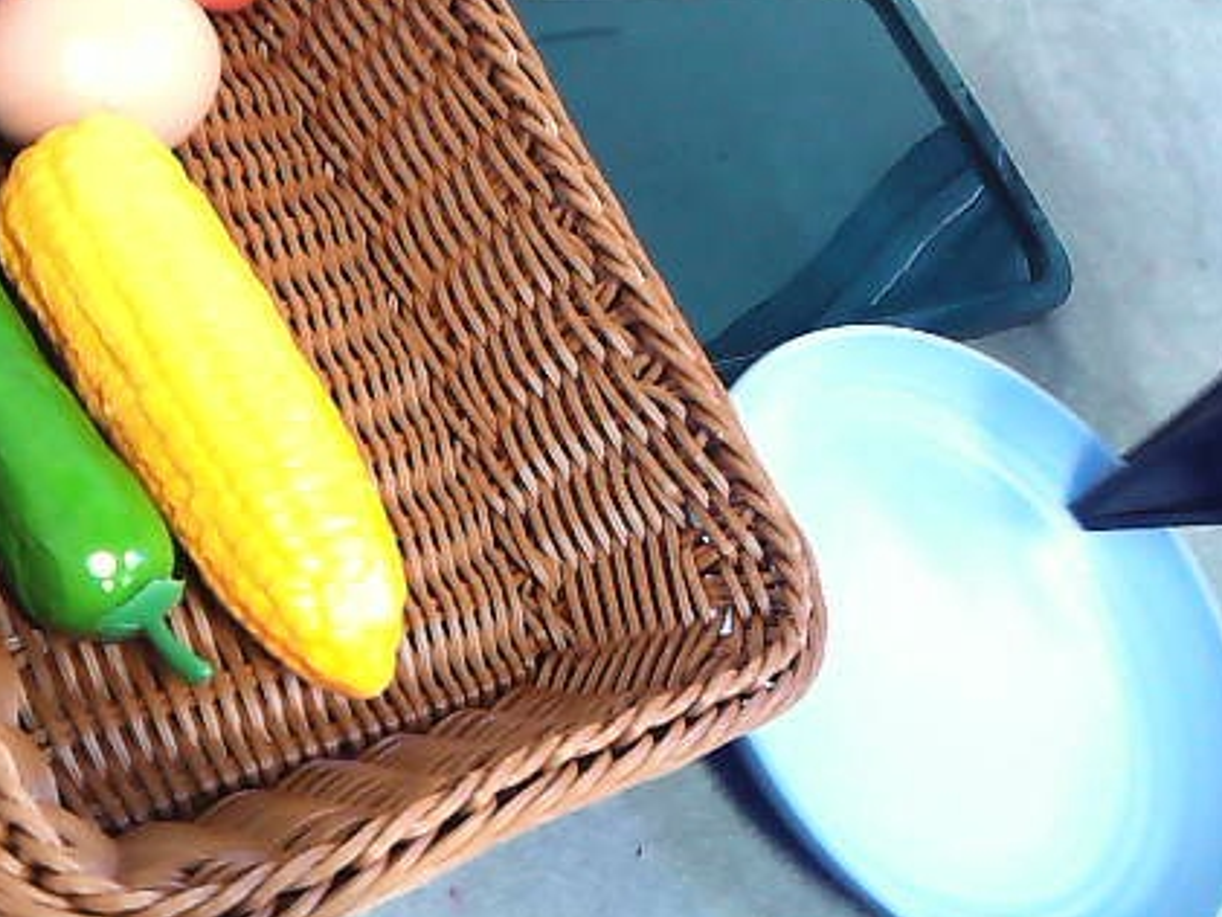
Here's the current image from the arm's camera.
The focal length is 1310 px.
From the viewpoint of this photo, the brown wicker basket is 33cm away.
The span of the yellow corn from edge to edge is 4cm.
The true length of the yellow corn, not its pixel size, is 14cm.
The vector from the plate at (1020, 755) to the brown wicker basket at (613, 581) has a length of 16cm.
